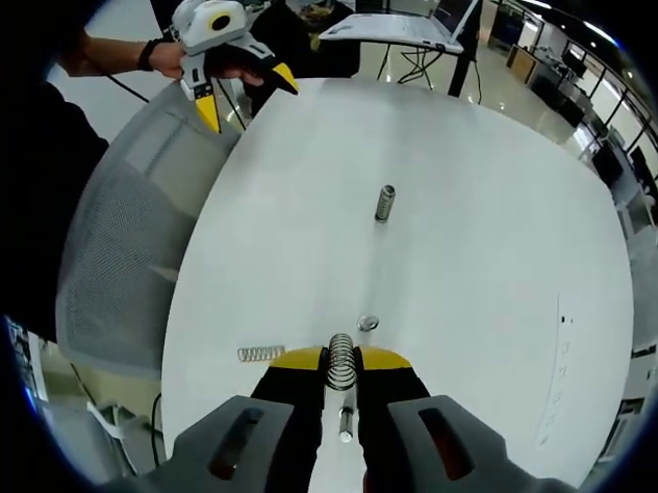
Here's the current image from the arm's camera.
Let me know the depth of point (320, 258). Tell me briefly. Point (320, 258) appears at a camera distance of 0.248 m.
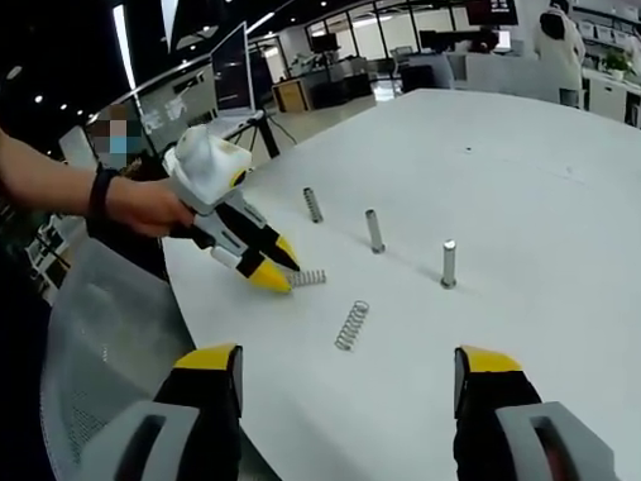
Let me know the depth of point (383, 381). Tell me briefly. Point (383, 381) appears at a camera distance of 0.205 m.
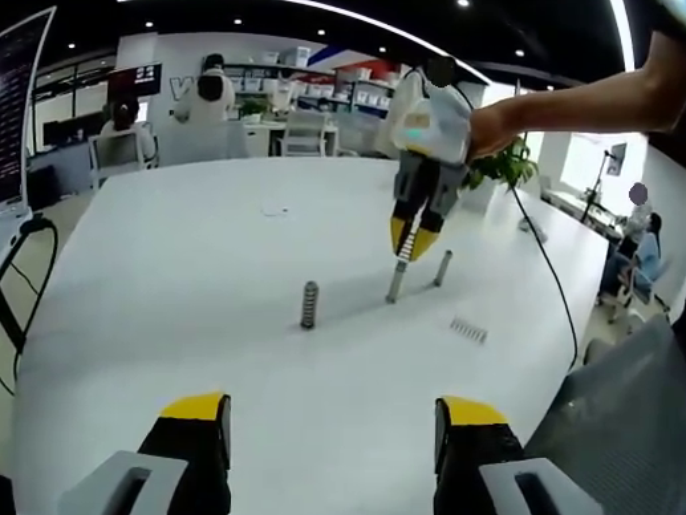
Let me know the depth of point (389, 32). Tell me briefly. Point (389, 32) appears at a camera distance of 4.236 m.
